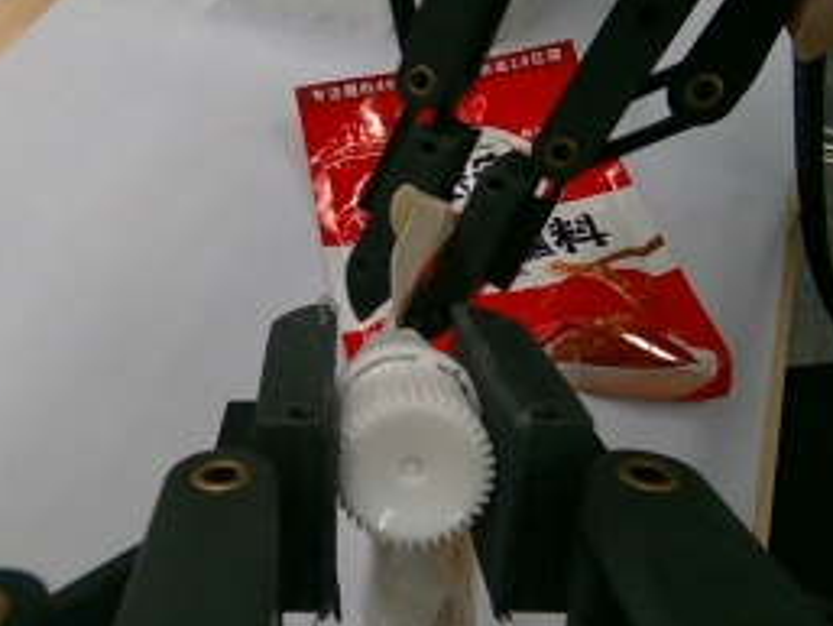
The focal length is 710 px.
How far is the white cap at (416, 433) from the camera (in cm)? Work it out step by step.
Real size ~ 2.7 cm
Endpoints: (416, 335), (416, 543)
Size in the image = 543 - 335 = 208 px
Distance = focal length * real size / size in the image = 710 * 2.7 / 208 = 9.2 cm
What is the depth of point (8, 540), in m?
0.288
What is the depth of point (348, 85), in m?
0.389
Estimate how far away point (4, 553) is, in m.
0.284
